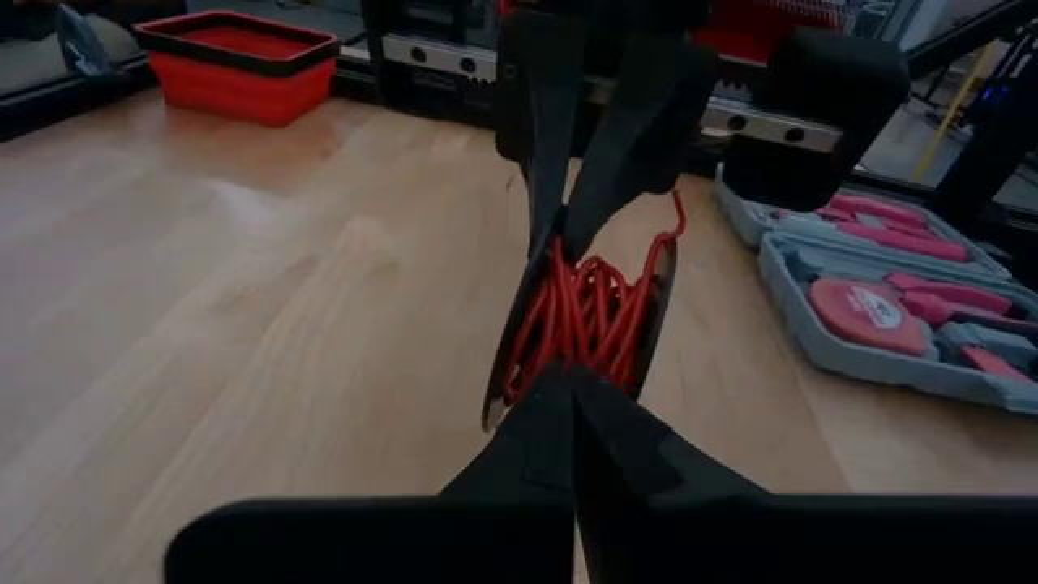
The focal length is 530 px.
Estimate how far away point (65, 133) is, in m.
0.340
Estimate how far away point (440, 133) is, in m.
0.459
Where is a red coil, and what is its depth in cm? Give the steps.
Pixel: (581, 325)
Endpoints: (543, 280), (645, 314)
Size in pixels = sqrt((645 - 543)**2 + (314 - 280)**2) = 108 px
Actual size ~ 2.9 cm
Depth = focal length * actual size / size in pixels = 530 * 2.9 / 108 = 14.2 cm
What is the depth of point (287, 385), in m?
0.212
